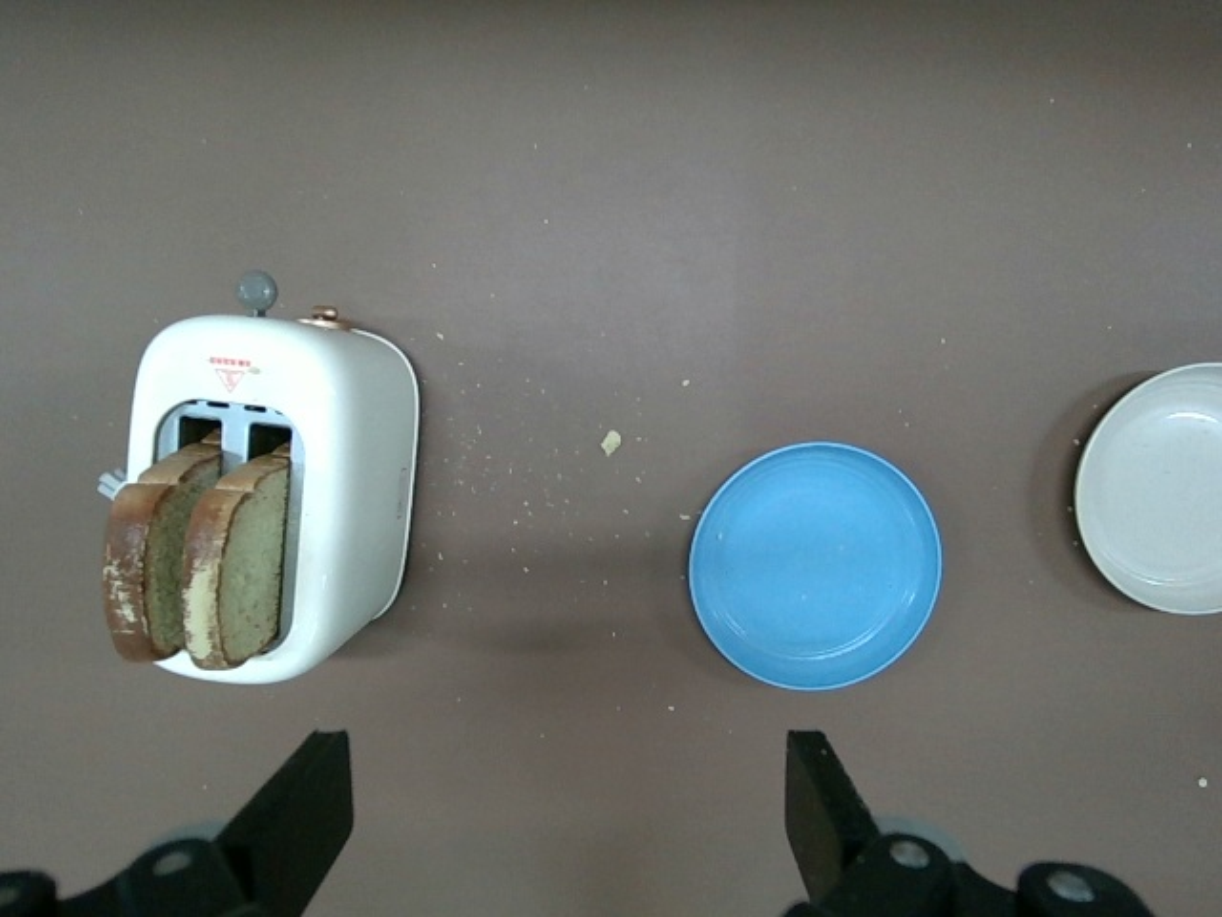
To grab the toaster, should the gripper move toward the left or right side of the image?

left

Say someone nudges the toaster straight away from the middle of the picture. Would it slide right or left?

left

